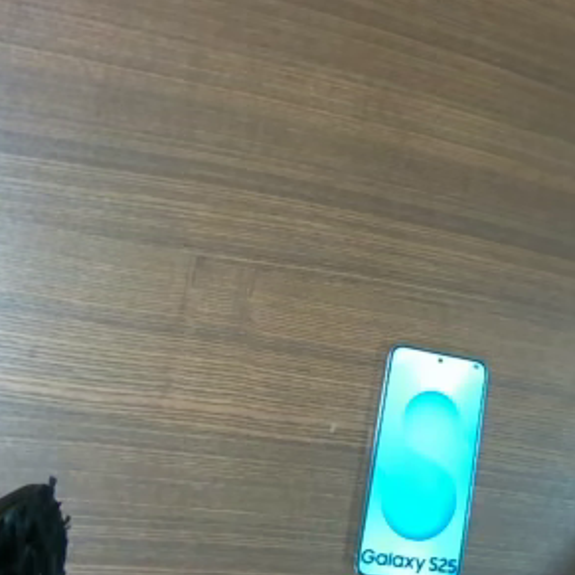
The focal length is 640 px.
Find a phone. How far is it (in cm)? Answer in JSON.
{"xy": [423, 463], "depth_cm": 41.5}
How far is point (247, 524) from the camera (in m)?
0.384
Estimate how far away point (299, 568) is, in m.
0.389
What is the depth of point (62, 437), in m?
0.362
